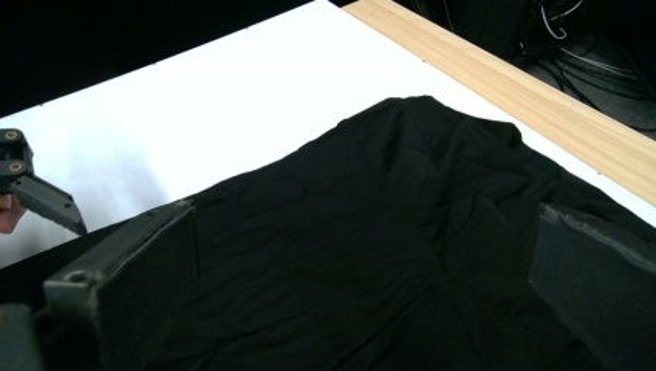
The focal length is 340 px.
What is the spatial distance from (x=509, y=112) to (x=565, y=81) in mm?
1310

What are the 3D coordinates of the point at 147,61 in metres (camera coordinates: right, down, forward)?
(-0.252, -0.174, 0.468)

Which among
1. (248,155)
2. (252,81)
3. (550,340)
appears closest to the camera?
(550,340)

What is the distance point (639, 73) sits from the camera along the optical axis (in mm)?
1268

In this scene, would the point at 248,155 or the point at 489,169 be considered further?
the point at 248,155

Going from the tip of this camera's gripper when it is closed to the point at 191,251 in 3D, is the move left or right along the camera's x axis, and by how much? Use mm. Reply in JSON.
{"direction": "left", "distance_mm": 43}

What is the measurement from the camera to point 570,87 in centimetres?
132.6

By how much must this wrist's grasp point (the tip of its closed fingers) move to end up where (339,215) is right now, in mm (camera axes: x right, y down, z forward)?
(0, 16, 140)

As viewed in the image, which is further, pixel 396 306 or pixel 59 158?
pixel 59 158

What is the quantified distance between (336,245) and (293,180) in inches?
2.79

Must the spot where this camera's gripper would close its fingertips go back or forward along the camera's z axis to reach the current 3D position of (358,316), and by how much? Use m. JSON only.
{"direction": "forward", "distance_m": 0.094}

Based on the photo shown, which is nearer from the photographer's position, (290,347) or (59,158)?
(290,347)

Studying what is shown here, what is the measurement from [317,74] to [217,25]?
22.0 cm

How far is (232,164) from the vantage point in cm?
30.0

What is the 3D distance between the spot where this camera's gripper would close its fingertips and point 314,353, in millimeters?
125

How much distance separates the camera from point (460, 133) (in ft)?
0.929

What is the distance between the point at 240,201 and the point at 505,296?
19.9 cm

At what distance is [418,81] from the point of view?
0.353m

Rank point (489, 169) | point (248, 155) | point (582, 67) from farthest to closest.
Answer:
point (582, 67), point (248, 155), point (489, 169)

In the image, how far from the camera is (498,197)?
255 millimetres

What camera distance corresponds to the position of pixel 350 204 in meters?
0.256

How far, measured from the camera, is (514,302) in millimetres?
203

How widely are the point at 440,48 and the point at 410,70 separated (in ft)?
0.299

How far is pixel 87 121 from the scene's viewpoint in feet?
1.151

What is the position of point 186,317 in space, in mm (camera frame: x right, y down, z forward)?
(-92, 87, 219)

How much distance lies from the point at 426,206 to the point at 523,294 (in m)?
0.081

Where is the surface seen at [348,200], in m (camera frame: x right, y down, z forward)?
(0.016, 0.011, 0.258)
